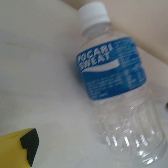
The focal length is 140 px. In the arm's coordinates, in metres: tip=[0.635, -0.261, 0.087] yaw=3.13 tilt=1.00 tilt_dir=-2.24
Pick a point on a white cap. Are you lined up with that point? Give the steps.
White cap: at (93, 14)
Going straight down, the gripper lands at: (66, 131)
Offset right in the picture ≈ -0.004 m
Offset up in the picture ≈ 0.105 m
Picture right, in the arm's axes = (cos(yaw), sin(yaw)) = (cos(3.13), sin(3.13)) = (-1.000, 0.012)
Picture up, in the arm's axes = (-sin(yaw), cos(yaw)) = (-0.012, -1.000)
Move = offset right × picture right + offset up × picture up = -0.004 × (-1.000, 0.012) + 0.105 × (-0.012, -1.000) = (0.003, -0.105) m
Target = tip + move = (0.635, -0.261) + (0.003, -0.105) = (0.638, -0.366) m
Length of the move = √(0.003² + (-0.105)²) = 0.105 m
Lined up (within 0.02 m)? 0.105 ≥ 0.02, so no
